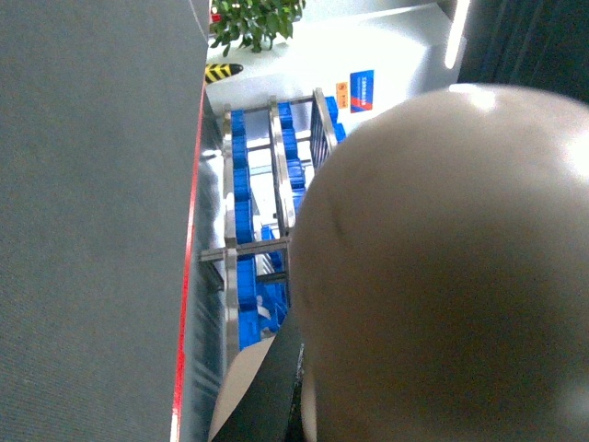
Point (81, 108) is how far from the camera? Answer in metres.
Around 0.403 m.

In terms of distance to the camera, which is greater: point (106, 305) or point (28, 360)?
Point (106, 305).

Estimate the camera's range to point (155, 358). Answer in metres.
Around 0.465 m.

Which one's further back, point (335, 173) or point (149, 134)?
Point (149, 134).

